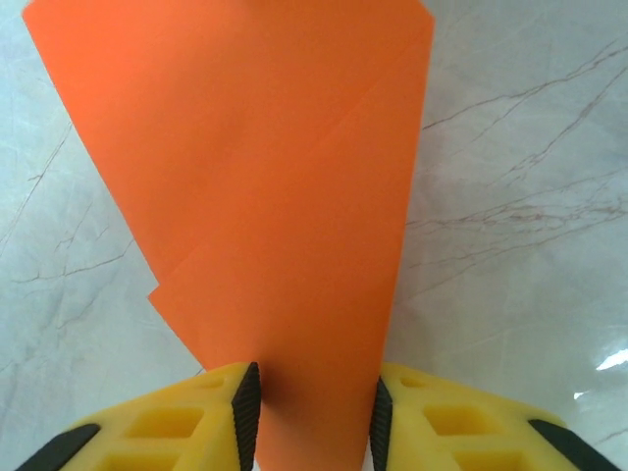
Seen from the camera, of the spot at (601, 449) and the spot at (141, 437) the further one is the spot at (601, 449).
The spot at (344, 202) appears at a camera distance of 4 inches.
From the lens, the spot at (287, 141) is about 4 inches away.
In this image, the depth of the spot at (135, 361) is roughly 5 inches.
